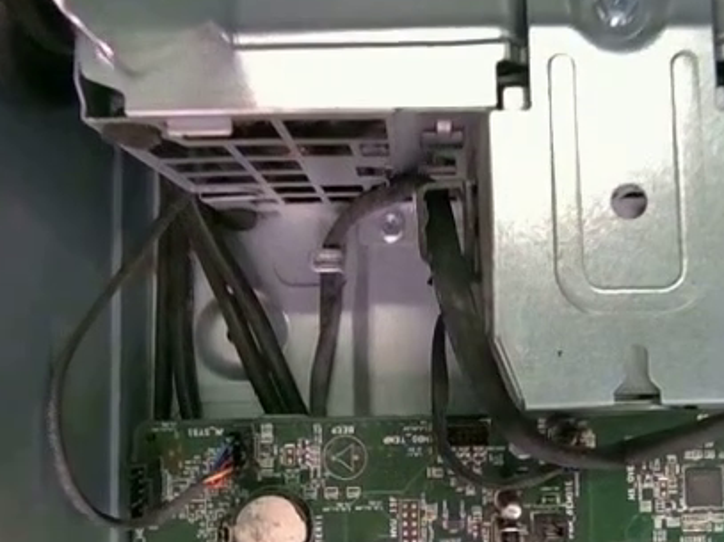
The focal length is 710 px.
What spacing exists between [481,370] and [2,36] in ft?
0.345

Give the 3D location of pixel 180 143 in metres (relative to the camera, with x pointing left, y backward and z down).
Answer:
(0.037, -0.150, -0.026)

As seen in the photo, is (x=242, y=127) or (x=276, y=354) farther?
(x=276, y=354)

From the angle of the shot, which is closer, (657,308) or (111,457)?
(657,308)

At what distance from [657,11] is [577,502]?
133 mm

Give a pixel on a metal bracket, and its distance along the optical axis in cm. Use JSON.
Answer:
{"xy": [623, 178], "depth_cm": 12.1}

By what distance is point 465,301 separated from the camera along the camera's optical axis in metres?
0.131

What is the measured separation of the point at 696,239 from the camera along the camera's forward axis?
119mm

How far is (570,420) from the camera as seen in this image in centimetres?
19.5

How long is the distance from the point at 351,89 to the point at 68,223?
0.087 metres

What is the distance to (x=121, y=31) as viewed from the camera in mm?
85

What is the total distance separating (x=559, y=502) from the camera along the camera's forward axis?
7.63 inches

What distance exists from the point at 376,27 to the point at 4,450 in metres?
0.112

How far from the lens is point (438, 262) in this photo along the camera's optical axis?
5.36 inches

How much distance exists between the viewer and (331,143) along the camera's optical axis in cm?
15.0

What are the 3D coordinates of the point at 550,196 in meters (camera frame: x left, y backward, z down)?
(-0.033, -0.122, -0.013)

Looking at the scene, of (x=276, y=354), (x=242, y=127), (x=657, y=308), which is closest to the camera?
(x=657, y=308)

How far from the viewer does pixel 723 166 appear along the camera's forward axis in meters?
0.120

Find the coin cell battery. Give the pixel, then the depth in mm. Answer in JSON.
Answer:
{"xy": [267, 528], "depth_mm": 193}
